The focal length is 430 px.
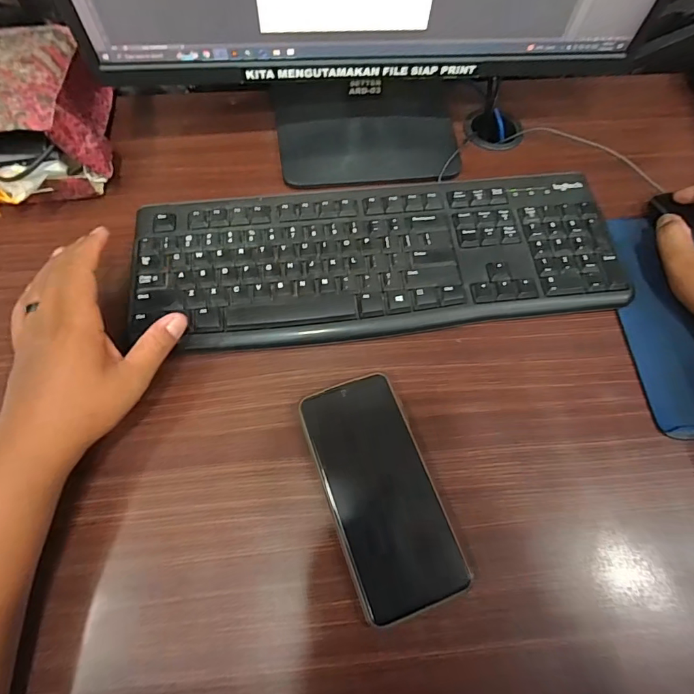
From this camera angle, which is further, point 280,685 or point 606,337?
point 606,337

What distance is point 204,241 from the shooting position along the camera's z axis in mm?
385

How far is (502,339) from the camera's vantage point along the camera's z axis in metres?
0.379

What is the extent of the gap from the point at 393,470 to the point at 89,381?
222 mm

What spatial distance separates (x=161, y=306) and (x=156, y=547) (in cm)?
18.6

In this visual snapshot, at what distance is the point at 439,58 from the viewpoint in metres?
0.386

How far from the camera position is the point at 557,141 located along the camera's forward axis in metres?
0.461

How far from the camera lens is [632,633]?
0.314m

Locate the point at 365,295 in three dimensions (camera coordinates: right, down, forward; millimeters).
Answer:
(16, -45, 371)

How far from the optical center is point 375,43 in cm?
36.9

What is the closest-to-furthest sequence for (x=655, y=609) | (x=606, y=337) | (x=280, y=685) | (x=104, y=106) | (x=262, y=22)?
(x=280, y=685), (x=655, y=609), (x=262, y=22), (x=606, y=337), (x=104, y=106)

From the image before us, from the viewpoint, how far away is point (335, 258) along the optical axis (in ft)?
1.257

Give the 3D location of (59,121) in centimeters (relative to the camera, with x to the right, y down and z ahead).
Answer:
(-24.9, -19.5, 36.1)

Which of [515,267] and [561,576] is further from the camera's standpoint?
[515,267]

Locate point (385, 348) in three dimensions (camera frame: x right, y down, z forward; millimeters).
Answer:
(33, 0, 371)

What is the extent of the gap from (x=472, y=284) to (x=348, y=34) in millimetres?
243

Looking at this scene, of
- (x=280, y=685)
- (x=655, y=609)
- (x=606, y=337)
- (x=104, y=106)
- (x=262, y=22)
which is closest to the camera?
(x=280, y=685)

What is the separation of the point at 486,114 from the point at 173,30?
1.100ft

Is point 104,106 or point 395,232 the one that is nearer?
point 395,232

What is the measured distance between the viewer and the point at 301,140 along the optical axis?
44.9 cm

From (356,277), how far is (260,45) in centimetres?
21.7

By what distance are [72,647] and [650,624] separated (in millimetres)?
396

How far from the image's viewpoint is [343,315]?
0.365m
